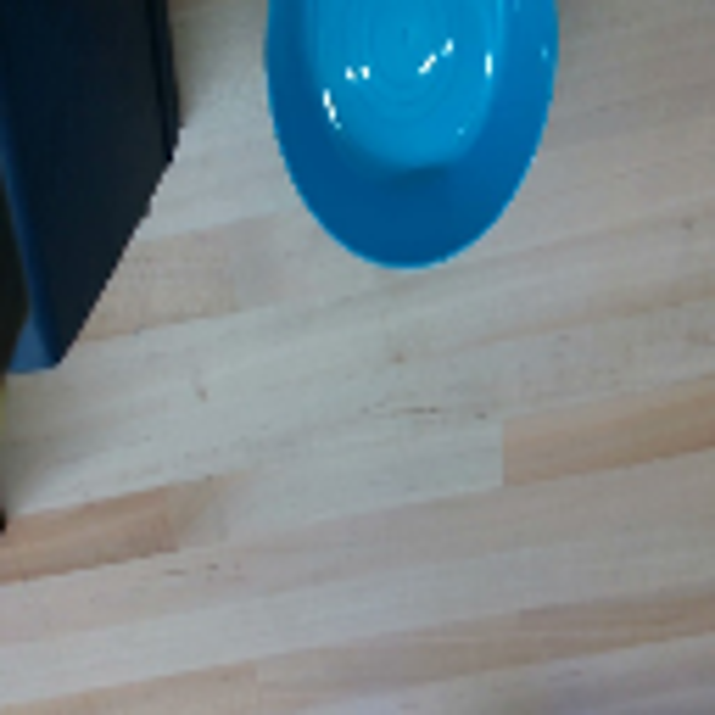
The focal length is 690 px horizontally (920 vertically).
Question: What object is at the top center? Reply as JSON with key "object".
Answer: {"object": "blue bowl or dish"}

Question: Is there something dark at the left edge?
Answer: Yes, there is a dark, angular object at the left edge.

Question: I'm trying to figure out if the blue bowl at x=410, y=114 or pixel x=360, y=578 is closer to the camera. Which?
Answer: The blue bowl at x=410, y=114

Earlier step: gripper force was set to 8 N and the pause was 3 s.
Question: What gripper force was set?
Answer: 8 N

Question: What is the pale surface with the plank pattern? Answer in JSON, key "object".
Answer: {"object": "wooden tabletop or floor"}

Question: What distance separates the blue bowl at x=410, y=114 from pixel x=120, y=399? In cm, please.
Answer: 18.9 cm

